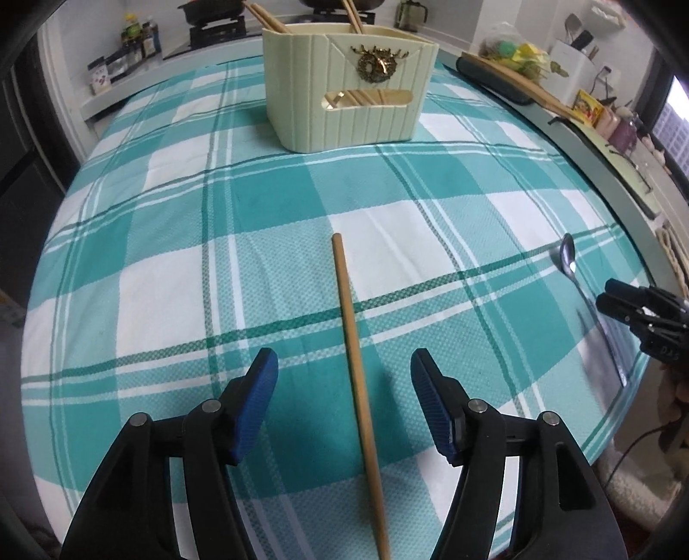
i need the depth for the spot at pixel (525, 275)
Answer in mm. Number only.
187

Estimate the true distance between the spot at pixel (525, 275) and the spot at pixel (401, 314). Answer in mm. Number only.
124

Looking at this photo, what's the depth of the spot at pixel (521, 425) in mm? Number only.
67

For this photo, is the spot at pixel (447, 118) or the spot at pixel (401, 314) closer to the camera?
spot at pixel (401, 314)

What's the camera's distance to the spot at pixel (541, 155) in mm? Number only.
318

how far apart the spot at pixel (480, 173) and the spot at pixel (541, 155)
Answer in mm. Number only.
218

